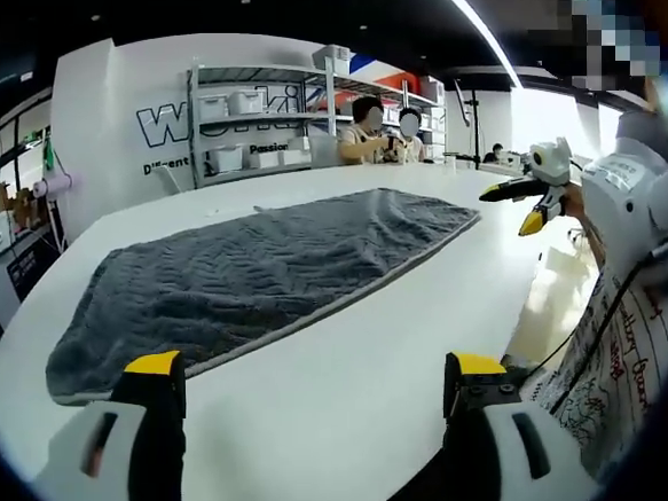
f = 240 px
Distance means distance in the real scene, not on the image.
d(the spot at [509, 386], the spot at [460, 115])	665.0 cm.
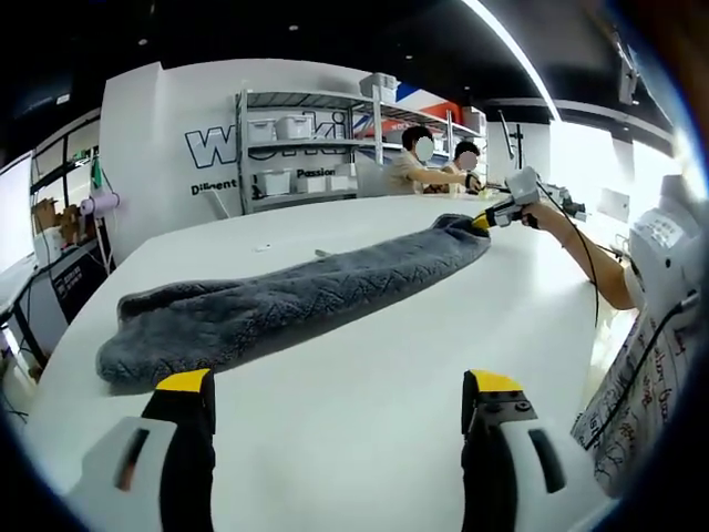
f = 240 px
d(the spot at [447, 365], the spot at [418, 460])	9.4 cm.
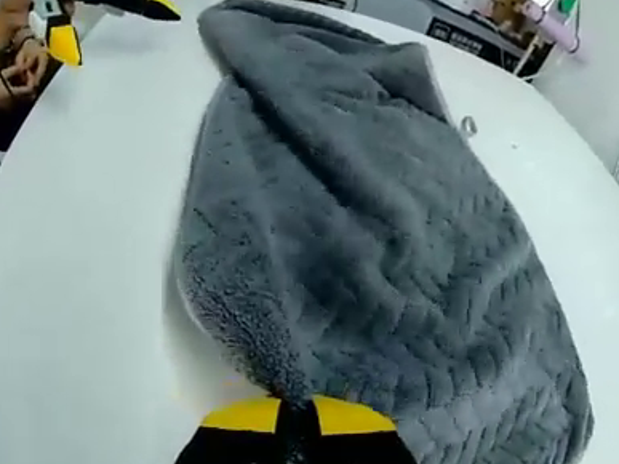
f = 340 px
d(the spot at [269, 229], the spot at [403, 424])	13.2 cm.
